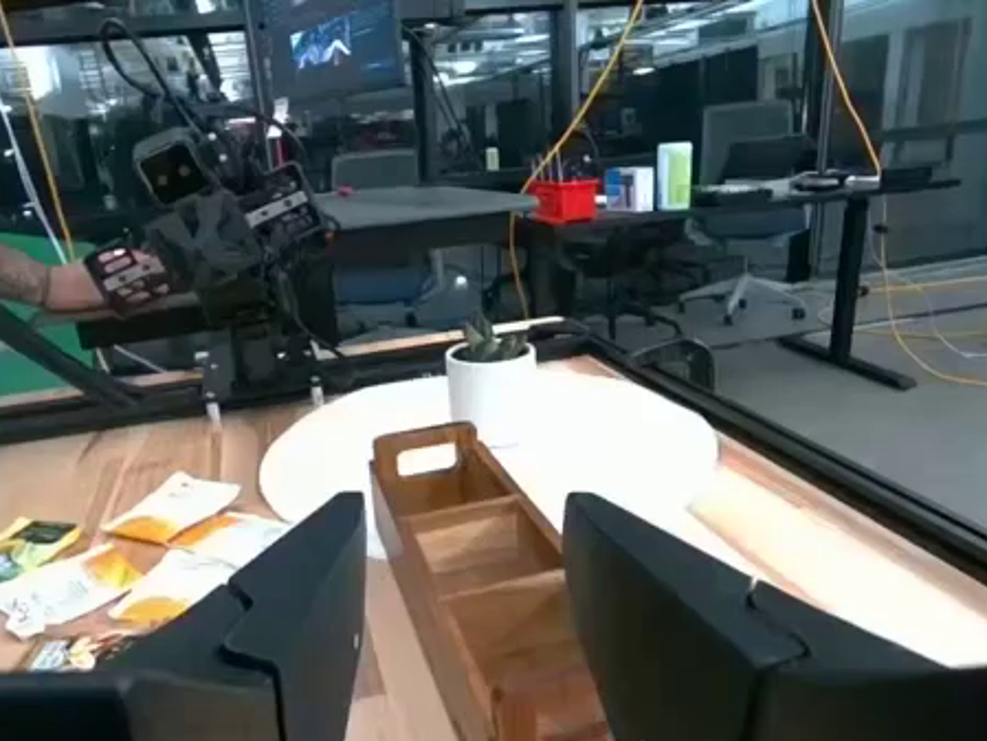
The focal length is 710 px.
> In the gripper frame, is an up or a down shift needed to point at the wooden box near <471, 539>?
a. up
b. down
b.
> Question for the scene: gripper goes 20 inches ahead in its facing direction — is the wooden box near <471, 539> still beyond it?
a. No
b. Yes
a.
